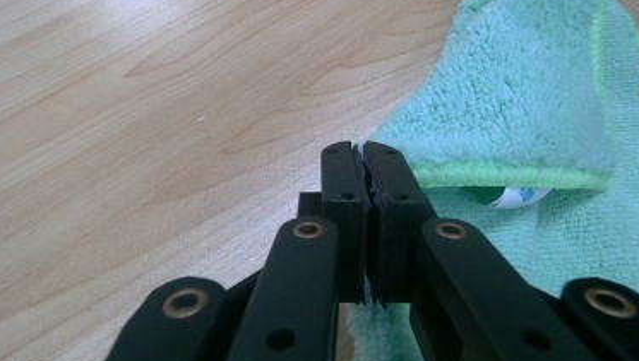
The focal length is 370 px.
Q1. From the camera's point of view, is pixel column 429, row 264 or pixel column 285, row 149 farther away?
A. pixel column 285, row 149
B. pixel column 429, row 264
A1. A

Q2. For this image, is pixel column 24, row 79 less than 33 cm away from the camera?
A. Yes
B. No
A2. A

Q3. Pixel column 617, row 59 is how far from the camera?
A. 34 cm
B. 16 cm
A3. B

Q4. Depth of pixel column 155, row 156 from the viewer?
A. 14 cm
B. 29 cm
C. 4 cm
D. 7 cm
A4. A

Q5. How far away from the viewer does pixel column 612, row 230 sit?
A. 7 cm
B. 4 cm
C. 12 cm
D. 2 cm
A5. C

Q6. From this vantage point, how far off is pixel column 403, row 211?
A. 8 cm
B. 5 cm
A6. A

